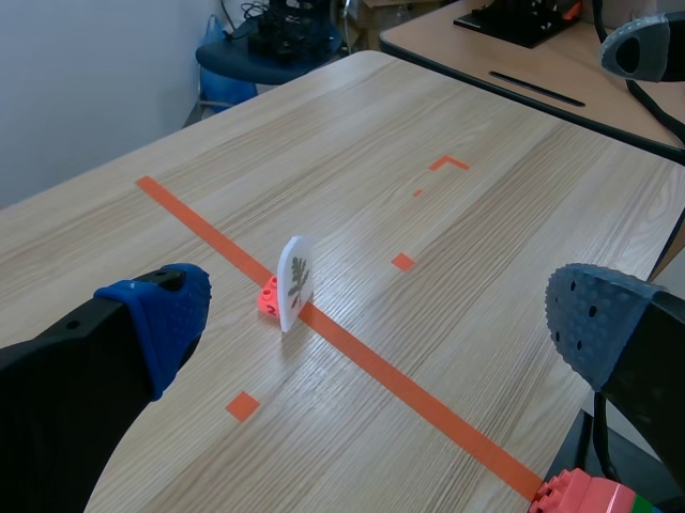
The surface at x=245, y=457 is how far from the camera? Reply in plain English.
Estimated at 12 inches.

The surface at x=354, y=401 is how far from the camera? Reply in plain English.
About 14 inches.

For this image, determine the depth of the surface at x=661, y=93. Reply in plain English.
The depth is 29 inches.

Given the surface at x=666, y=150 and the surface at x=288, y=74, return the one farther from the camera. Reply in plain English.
The surface at x=288, y=74, it's more distant.

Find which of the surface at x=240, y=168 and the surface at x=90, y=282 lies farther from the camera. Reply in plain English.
The surface at x=240, y=168 sits farther back.

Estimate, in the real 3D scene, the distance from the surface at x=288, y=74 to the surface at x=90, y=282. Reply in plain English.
About 48 inches.

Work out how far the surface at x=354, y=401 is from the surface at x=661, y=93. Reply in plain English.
31 inches or so.

